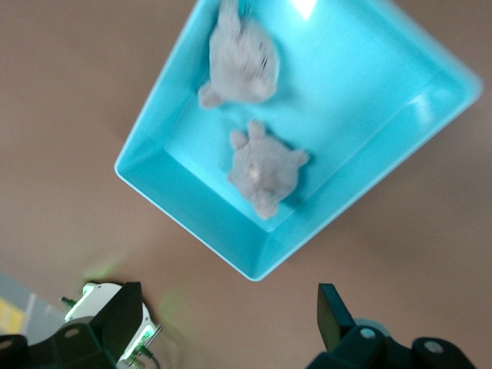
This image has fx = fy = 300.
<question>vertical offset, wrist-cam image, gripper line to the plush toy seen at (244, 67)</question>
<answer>17.3 centimetres up</answer>
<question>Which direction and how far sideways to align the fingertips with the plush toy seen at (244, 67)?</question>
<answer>0.6 centimetres right</answer>
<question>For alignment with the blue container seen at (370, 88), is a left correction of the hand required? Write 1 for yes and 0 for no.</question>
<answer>0</answer>
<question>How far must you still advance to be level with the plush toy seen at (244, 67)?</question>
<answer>15.6 centimetres</answer>
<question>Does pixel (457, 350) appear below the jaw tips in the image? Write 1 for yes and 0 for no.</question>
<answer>1</answer>
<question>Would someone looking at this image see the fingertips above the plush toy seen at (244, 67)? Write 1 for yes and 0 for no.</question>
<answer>0</answer>
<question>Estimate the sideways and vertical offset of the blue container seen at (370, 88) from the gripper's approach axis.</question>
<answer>15.6 centimetres right; 16.5 centimetres up</answer>
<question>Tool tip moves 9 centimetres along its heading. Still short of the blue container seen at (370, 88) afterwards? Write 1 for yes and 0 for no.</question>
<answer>1</answer>
